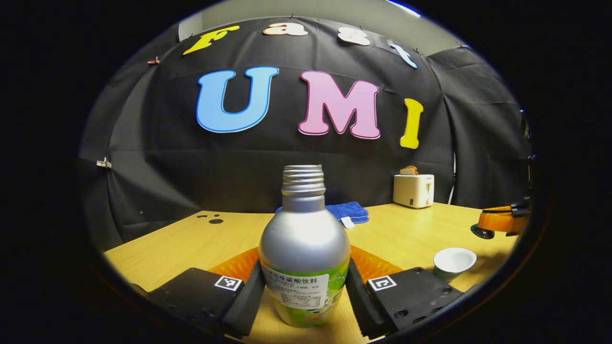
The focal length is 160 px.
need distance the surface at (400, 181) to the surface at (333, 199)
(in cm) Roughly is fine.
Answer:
About 37 cm
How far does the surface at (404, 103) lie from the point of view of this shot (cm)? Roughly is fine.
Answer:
About 60 cm
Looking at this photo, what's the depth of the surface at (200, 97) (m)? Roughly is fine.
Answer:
About 0.43 m
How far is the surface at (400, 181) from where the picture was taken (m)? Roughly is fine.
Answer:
About 0.65 m
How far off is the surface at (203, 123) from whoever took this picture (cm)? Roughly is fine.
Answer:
About 45 cm
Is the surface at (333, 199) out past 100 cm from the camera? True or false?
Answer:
False
